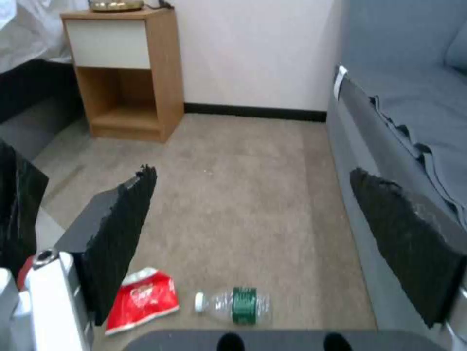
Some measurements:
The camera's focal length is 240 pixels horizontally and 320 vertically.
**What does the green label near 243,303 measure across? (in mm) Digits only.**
54

